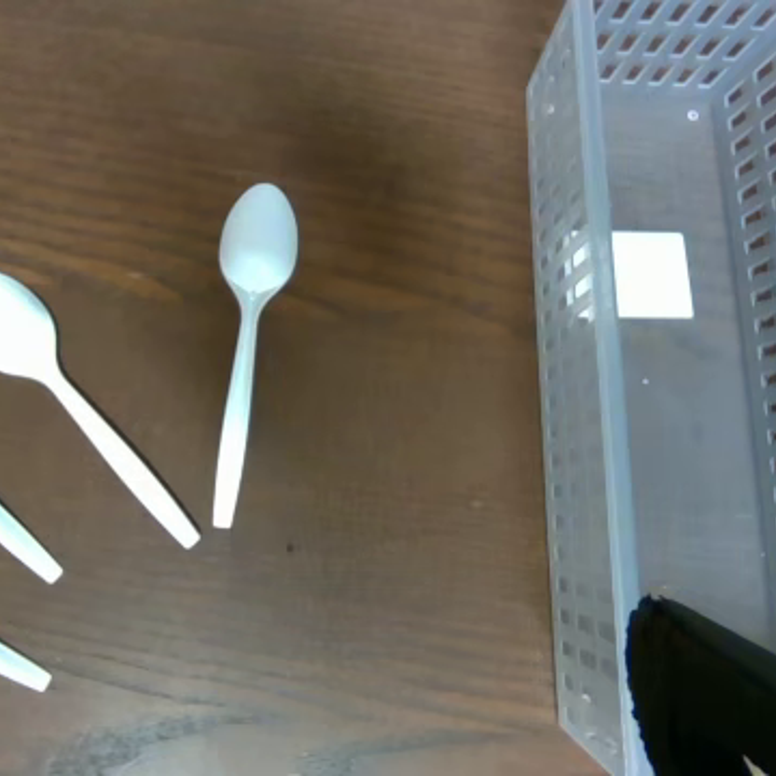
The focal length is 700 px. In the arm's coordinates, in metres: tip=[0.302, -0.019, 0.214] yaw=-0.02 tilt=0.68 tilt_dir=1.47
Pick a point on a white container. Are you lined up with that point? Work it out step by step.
White container: at (757, 483)
Where the gripper would land if lowered straight down: (255, 572)
Gap right in the picture ≈ 0.238 m
Gap up in the picture ≈ 0.042 m
Picture right, in the arm's axes = (cos(yaw), sin(yaw)) = (cos(-0.02), sin(-0.02)) = (1.000, -0.020)
Picture up, in the arm's axes = (-sin(yaw), cos(yaw)) = (0.020, 1.000)
Move = gap right × picture right + gap up × picture up = 0.238 × (1.000, -0.020) + 0.042 × (0.020, 1.000) = (0.239, 0.037) m
Target = tip + move = (0.302, -0.019) + (0.239, 0.037) = (0.541, 0.018) m
Length of the move = √(0.239² + 0.037²) = 0.242 m
Lined up (within 0.02 m)? 0.242 ≥ 0.02, so no
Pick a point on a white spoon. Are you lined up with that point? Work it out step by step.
White spoon: at (7, 322)
Where the gripper would land if lowered straight down: (255, 572)
Gap right in the picture ≈ -0.118 m
Gap up in the picture ≈ 0.112 m
Picture right, in the arm's axes = (cos(yaw), sin(yaw)) = (cos(-0.02), sin(-0.02)) = (1.000, -0.020)
Picture up, in the arm's axes = (-sin(yaw), cos(yaw)) = (0.020, 1.000)
Move = gap right × picture right + gap up × picture up = -0.118 × (1.000, -0.020) + 0.112 × (0.020, 1.000) = (-0.116, 0.114) m
Target = tip + move = (0.302, -0.019) + (-0.116, 0.114) = (0.186, 0.095) m
Length of the move = √((-0.116)² + 0.114²) = 0.163 m
Lined up (within 0.02 m)? 0.163 ≥ 0.02, so no
